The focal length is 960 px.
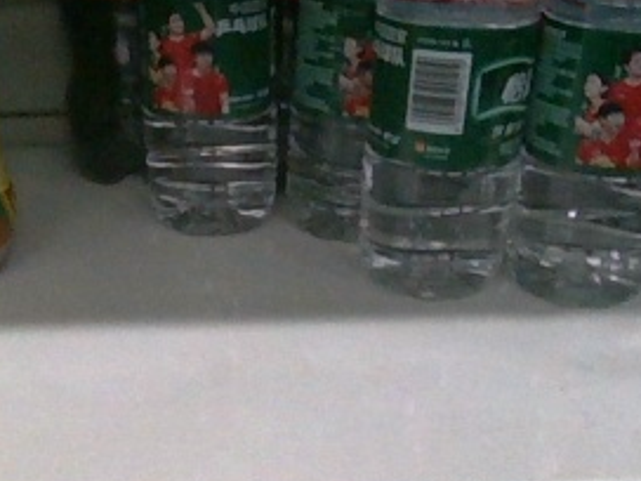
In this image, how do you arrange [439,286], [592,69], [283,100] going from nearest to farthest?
[592,69] → [439,286] → [283,100]

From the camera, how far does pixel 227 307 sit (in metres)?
0.40

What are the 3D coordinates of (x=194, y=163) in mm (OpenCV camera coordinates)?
(-60, -36, 451)

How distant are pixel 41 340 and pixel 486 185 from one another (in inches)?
7.49

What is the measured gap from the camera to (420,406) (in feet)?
1.12

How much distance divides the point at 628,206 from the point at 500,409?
0.346 feet

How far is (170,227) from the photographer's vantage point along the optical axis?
1.555 ft

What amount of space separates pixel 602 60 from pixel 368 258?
0.12 metres

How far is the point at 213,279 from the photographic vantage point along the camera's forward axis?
0.43m

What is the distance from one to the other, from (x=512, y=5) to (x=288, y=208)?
16.0 centimetres

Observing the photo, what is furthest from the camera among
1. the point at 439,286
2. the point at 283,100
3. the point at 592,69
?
the point at 283,100

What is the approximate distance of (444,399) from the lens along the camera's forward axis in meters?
0.35

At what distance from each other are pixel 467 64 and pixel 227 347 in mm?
141

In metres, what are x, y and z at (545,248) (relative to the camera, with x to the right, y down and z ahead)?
(0.093, 0.005, 0.410)

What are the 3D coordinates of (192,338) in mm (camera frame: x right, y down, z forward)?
(-52, 40, 379)

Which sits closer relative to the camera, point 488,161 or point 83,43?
point 488,161

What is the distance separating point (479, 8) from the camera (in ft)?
1.20

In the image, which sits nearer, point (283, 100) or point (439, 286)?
point (439, 286)

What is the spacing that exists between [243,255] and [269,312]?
55 millimetres

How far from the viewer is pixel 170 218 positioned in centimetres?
47.0

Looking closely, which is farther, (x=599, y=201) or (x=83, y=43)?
(x=83, y=43)

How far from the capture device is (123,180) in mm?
530

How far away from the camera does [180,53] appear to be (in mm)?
428
